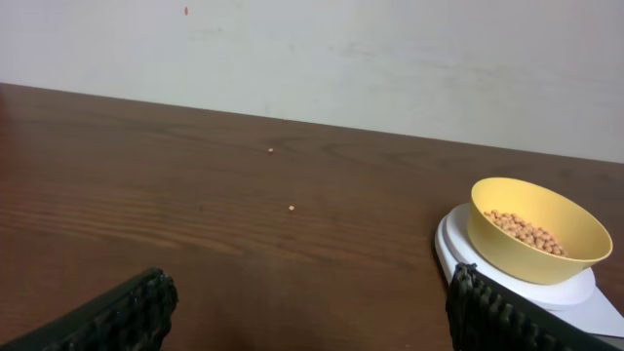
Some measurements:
The distance between the lens and the bowl at 536,231 is 0.330 metres.
Checking the surface at 184,101 against the surface at 47,234, the farther from the camera turns out to be the surface at 184,101.
The surface at 328,113 is at a depth of 0.608 metres.
